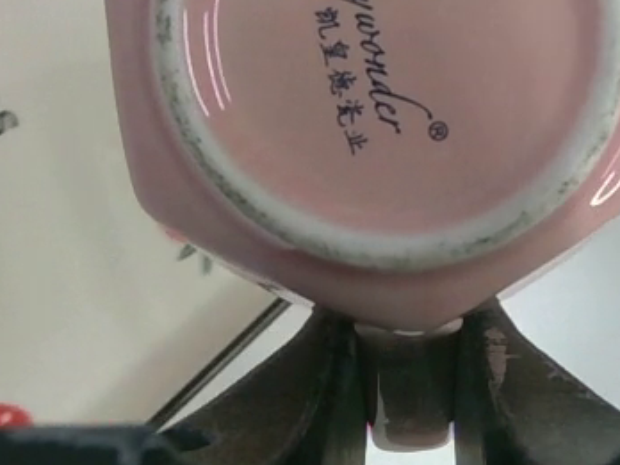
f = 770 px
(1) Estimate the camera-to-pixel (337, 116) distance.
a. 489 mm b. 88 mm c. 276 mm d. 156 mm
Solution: b
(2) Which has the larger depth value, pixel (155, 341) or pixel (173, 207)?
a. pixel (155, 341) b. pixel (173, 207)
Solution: a
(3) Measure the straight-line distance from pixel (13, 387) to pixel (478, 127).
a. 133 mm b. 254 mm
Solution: b
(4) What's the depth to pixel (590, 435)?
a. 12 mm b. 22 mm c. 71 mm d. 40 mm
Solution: c
